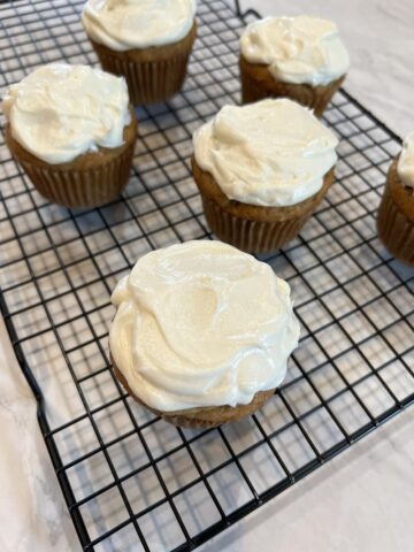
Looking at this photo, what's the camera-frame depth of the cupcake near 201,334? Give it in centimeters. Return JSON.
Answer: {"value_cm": 26.8}
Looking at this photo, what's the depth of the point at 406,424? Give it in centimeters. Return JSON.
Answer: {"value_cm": 31.3}
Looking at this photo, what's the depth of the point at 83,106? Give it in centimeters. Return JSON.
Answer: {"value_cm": 33.8}
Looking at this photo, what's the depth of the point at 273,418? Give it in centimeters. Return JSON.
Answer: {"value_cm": 30.9}
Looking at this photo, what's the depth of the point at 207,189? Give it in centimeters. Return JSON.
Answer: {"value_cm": 33.6}
